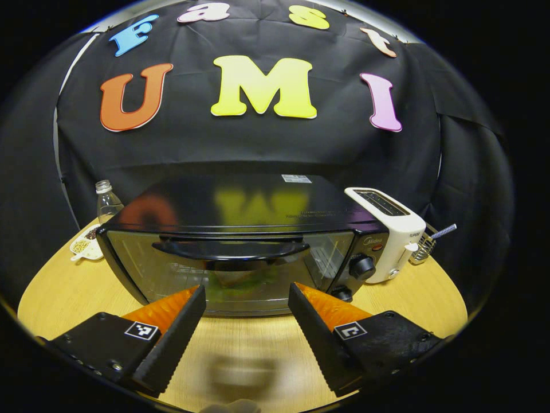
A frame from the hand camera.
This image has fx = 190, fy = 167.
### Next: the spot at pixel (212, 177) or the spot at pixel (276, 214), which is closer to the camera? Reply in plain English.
In the depth comparison of the spot at pixel (212, 177) and the spot at pixel (276, 214), the closer one is the spot at pixel (276, 214).

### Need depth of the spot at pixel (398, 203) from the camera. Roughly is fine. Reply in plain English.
The distance between the camera and the spot at pixel (398, 203) comes out to 13 in.

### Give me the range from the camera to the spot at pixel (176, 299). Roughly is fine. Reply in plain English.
From the lens, the spot at pixel (176, 299) is about 4 in away.

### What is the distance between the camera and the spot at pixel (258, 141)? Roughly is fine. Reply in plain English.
The camera sees the spot at pixel (258, 141) at a depth of 21 in.

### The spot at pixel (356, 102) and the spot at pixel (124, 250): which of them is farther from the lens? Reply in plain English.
From the camera's viewpoint, the farther of the spot at pixel (356, 102) and the spot at pixel (124, 250) is the spot at pixel (356, 102).

